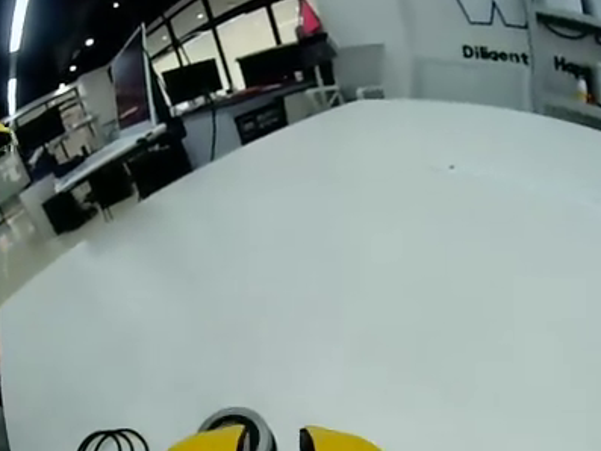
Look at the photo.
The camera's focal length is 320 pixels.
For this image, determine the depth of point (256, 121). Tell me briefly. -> 2.09 metres or so.
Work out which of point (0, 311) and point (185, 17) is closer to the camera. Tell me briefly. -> Should be point (0, 311).
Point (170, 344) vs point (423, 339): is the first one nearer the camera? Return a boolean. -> false
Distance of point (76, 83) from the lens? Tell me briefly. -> Somewhere near 3.72 metres.
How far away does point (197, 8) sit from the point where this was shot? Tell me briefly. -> Roughly 3.24 metres from the viewpoint.
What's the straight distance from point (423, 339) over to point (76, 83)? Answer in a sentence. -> I get 5.49 metres.
